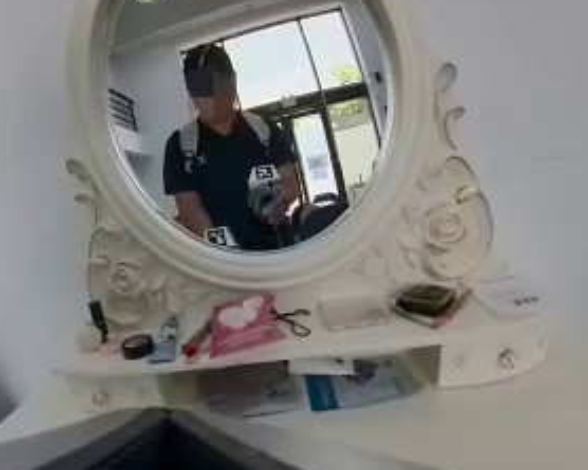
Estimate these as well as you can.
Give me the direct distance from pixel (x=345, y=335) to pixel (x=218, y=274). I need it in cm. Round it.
It comes to 20 cm.

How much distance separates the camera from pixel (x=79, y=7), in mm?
About 389 mm.

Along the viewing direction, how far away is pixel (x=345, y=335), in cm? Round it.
Looks like 42 cm.

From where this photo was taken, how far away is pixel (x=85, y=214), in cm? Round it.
Around 46 cm.

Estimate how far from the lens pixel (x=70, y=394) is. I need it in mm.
Somewhere near 430 mm.

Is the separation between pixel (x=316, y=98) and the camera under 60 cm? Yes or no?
Yes.

